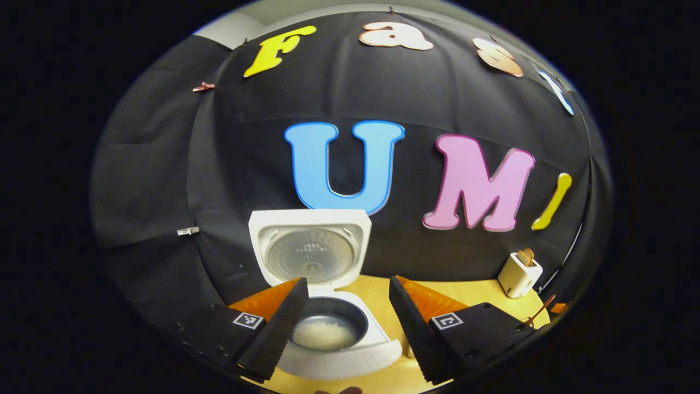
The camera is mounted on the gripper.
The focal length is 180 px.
1. How far away from the viewer does the point at column 256, row 178 sit?
0.542 m.
2. How far is it from the point at column 287, row 156 over to the point at column 314, row 227?
0.297 m.
3. Which of the lid at pixel column 311, row 249 or the point at column 279, row 85 is the shorter distance from the camera?
The lid at pixel column 311, row 249.
4. camera to the point at column 446, row 321 distance pls
0.057 m.
